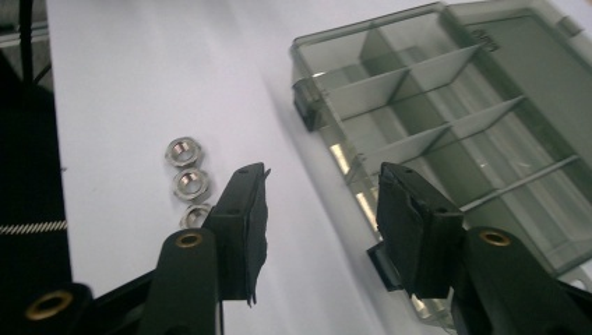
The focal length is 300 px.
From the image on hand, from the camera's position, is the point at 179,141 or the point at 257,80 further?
the point at 257,80

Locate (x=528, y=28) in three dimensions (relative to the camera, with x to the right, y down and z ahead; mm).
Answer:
(221, -132, 284)

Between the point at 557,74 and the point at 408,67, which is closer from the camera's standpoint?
the point at 408,67

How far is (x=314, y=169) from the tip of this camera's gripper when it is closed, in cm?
10.2

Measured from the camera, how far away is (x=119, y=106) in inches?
8.77

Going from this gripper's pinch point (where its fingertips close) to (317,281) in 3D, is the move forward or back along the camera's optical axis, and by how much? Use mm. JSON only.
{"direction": "forward", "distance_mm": 72}

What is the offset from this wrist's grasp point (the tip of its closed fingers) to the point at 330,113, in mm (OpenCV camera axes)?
(13, -42, 75)

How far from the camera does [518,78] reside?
258mm

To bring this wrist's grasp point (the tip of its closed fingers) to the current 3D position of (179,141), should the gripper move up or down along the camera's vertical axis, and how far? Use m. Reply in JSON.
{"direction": "up", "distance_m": 0.026}

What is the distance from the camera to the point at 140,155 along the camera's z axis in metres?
0.209

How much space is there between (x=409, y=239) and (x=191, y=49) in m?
0.237

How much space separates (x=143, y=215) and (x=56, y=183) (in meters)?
0.087

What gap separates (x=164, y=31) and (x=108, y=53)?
0.157 feet

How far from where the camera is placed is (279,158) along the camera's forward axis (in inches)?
8.48

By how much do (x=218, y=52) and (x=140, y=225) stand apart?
14.9cm

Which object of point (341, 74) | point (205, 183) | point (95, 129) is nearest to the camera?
point (205, 183)

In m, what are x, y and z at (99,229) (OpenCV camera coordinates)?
(-0.121, 0.038, 0.187)

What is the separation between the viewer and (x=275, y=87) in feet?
0.789

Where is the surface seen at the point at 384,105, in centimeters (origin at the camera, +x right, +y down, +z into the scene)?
(7.0, -4.9, 23.7)

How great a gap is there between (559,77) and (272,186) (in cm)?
26.9

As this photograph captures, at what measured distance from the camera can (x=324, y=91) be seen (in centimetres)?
19.1

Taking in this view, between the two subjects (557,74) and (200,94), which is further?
(557,74)

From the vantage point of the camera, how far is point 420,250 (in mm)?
75

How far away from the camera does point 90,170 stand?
20.1 cm

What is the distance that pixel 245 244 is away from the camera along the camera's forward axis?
75mm

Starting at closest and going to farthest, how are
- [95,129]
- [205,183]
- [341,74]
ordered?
[205,183] → [95,129] → [341,74]

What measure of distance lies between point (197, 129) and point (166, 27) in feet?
0.351
